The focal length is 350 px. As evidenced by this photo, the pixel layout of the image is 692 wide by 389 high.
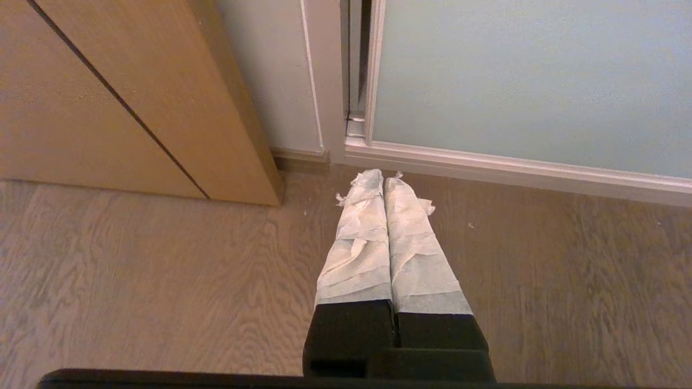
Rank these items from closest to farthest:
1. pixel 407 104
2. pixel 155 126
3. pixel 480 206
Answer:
pixel 155 126 < pixel 407 104 < pixel 480 206

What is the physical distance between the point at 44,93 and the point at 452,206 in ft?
2.32

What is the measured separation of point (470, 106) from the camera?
0.59m

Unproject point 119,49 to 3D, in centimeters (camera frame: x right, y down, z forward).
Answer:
(-24.4, -16.0, 37.3)

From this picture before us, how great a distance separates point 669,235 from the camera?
729 millimetres

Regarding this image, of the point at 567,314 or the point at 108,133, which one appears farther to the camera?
the point at 567,314

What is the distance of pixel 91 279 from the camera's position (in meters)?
0.69

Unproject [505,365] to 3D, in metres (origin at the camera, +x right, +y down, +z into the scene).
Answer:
(0.286, 0.300, 0.631)

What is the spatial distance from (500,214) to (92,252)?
852 mm

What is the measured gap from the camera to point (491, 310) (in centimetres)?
66.9

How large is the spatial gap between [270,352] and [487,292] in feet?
1.40

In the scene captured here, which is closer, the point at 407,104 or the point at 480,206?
the point at 407,104

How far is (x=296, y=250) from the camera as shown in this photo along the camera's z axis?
71.6cm

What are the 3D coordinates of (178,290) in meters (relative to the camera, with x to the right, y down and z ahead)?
(-0.330, 0.179, 0.683)

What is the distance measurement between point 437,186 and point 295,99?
0.36m

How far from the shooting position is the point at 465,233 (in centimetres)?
73.1

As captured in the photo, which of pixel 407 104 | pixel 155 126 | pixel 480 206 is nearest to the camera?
pixel 155 126

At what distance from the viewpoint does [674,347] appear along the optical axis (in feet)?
2.11

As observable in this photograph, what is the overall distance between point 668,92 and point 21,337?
3.802 ft

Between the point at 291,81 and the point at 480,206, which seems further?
the point at 480,206

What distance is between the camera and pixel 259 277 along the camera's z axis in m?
0.69

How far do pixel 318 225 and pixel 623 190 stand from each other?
650mm

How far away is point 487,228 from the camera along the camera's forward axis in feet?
2.41
